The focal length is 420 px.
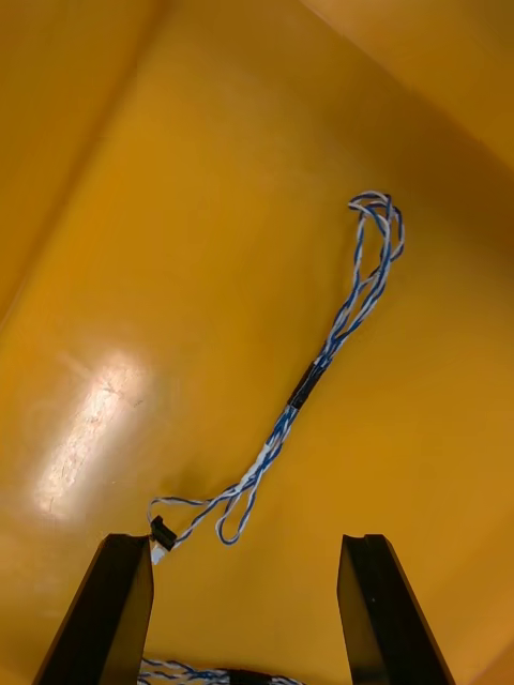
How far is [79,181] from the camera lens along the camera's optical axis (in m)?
0.146

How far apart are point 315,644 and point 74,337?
17.7 cm

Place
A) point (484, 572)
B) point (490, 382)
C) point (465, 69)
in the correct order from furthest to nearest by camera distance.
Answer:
point (484, 572) → point (490, 382) → point (465, 69)

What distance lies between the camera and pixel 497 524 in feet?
0.589

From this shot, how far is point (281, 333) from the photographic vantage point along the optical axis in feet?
0.523

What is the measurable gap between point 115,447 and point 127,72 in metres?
0.137

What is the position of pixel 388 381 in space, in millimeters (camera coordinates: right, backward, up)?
(55, -164, -15)

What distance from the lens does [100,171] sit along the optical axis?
146 mm

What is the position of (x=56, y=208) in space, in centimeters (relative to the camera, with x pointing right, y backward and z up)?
(-6.7, -14.6, 4.7)

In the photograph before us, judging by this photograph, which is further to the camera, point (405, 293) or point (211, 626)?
point (211, 626)

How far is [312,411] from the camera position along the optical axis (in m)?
0.167

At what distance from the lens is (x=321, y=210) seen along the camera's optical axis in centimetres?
14.9

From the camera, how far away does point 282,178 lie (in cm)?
14.7

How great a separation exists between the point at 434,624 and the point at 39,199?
0.242 meters

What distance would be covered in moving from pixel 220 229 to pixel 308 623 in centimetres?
17.8

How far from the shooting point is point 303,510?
0.178m

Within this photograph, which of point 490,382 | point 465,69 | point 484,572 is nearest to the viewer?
point 465,69

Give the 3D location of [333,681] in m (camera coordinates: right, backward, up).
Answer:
(0.041, -0.200, -0.163)

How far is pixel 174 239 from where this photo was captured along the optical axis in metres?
0.151

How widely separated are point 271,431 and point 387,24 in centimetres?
14.5

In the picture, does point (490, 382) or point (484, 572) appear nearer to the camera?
point (490, 382)

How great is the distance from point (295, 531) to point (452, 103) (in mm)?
173

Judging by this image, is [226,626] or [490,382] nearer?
[490,382]
